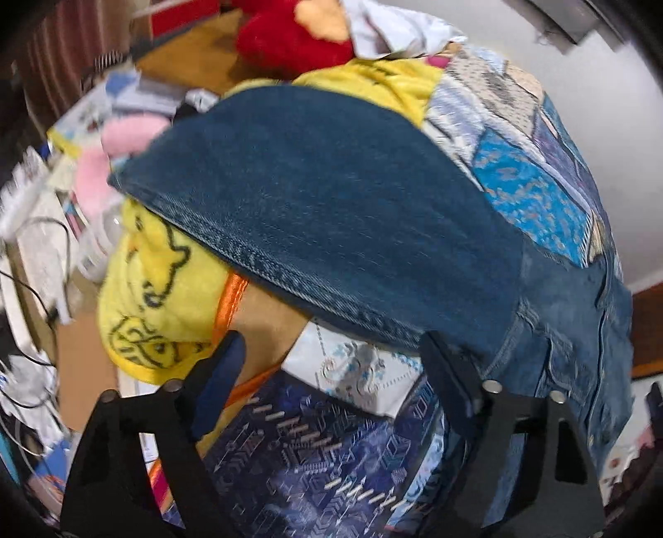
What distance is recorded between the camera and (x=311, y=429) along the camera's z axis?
0.476 feet

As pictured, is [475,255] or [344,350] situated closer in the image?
[344,350]

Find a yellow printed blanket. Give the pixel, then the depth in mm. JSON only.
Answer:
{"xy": [153, 290], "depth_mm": 136}

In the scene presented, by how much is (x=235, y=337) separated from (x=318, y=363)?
71mm

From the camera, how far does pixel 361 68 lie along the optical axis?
230 millimetres

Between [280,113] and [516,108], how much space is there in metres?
0.531

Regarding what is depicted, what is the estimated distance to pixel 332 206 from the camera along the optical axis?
0.150 metres

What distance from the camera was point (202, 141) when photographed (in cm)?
14.1

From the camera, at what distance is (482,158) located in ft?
0.834

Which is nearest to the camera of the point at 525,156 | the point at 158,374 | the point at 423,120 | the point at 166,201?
the point at 166,201

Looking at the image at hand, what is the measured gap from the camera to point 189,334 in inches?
5.76

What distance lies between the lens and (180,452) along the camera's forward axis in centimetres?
4.5

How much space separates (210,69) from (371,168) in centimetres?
34.0

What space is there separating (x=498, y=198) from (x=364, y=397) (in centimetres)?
27.3

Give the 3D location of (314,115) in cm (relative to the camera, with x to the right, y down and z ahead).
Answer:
(-1.4, -10.7, 15.8)

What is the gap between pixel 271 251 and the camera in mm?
140

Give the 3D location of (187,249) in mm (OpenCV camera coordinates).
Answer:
(-86, -10, 133)

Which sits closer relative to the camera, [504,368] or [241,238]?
[241,238]
